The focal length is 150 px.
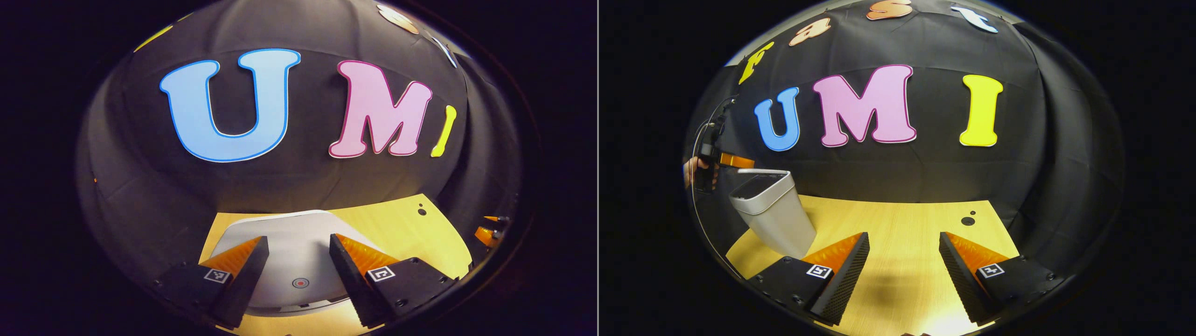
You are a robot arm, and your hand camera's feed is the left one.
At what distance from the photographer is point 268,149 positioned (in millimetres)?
365

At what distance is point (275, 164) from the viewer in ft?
1.326

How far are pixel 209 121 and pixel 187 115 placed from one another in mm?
66

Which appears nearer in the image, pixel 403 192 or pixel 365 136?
pixel 365 136

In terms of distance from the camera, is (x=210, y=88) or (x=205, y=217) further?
(x=205, y=217)

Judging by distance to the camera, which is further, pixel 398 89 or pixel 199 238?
pixel 199 238

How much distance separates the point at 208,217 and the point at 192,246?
254mm

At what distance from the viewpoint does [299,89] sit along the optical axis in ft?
0.914

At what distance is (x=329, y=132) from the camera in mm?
362

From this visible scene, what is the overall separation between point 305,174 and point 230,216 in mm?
388

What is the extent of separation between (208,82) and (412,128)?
0.599 metres

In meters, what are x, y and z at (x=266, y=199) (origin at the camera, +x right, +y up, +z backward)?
(-0.112, -0.109, -0.512)

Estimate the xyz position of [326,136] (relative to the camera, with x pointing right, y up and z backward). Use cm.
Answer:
(7.2, 10.7, -36.7)

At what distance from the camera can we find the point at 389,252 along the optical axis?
0.410 meters

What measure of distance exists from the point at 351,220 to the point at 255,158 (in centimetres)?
48.1

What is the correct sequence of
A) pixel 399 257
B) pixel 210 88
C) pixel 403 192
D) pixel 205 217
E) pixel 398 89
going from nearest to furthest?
pixel 210 88 → pixel 398 89 → pixel 399 257 → pixel 205 217 → pixel 403 192

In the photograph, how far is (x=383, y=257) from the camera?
0.085 meters

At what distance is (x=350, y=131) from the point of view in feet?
1.194

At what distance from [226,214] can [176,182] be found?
10.79 inches

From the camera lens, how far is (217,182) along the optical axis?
16.15 inches

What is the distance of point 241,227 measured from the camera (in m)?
0.232

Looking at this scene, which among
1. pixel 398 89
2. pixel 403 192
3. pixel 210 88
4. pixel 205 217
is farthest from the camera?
pixel 403 192

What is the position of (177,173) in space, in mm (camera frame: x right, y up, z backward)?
(-374, -4, -355)
